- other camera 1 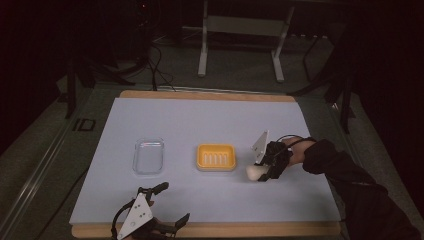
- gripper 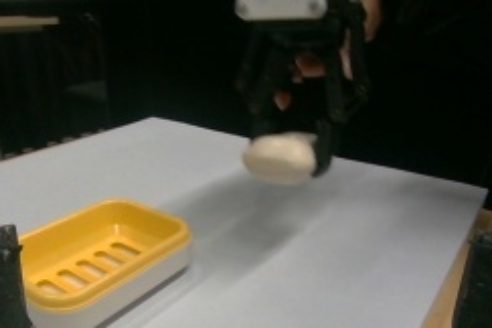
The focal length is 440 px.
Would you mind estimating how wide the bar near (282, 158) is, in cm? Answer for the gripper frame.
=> 3.4 centimetres.
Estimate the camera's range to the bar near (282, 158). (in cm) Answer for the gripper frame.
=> 29.8 centimetres.
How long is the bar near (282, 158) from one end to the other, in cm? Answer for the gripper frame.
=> 4.9 centimetres.
